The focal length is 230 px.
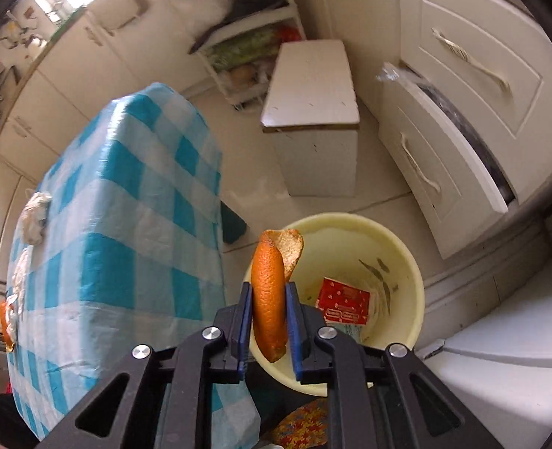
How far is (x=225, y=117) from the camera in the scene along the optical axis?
2.667ft

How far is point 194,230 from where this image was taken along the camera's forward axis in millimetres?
307

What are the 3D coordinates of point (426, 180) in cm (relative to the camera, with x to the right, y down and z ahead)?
(25.9, -7.7, 32.9)

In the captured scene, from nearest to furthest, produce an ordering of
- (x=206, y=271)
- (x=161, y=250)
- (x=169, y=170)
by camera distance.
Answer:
(x=161, y=250), (x=169, y=170), (x=206, y=271)

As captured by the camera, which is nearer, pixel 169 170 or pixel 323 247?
pixel 169 170

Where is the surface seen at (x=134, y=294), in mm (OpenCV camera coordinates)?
(-119, 58, 160)

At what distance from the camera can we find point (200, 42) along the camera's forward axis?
480 mm

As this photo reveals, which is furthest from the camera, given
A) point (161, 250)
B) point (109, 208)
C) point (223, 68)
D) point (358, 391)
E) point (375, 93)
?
point (223, 68)

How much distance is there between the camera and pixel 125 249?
0.17m

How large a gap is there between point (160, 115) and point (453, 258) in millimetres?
661

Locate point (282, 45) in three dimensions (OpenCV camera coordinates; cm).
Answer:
(2.3, -49.1, 48.8)

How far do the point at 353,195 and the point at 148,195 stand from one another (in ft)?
1.54

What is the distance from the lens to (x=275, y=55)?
0.66 meters

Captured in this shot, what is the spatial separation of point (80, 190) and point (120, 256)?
9.5 centimetres

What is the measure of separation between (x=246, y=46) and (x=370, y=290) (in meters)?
0.80

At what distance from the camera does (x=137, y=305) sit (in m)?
0.16

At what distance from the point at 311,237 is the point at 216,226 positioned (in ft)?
0.57

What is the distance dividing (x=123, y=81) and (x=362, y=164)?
104.9cm

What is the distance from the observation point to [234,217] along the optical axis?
54.0 centimetres

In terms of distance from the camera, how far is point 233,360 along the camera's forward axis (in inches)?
2.67

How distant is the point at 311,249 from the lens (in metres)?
0.33

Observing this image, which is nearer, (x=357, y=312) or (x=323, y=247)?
(x=323, y=247)

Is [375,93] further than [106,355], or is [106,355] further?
[375,93]
